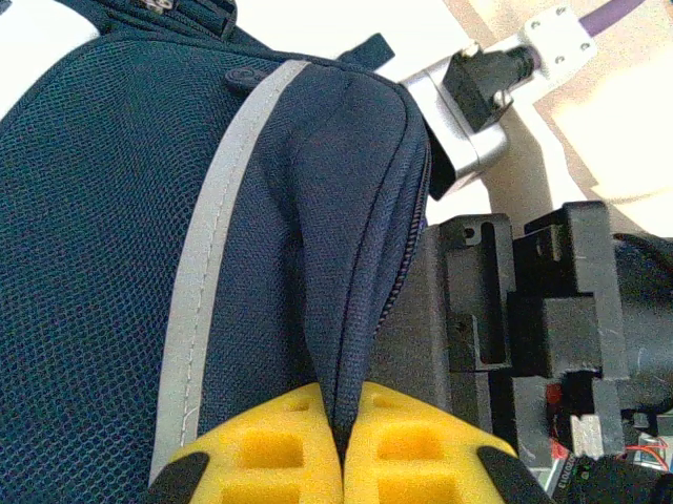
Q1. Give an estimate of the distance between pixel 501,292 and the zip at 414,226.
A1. about 3.4 cm

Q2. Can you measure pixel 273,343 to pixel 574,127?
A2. about 49.9 cm

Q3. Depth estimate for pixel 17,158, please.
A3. about 13.2 cm

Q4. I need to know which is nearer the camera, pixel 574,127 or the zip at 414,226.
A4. the zip at 414,226

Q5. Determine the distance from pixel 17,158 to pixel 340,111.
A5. about 10.6 cm

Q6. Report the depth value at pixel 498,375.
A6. about 10.7 cm

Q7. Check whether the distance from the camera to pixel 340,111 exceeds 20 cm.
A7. nope

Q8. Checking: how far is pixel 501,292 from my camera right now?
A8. about 10.8 cm

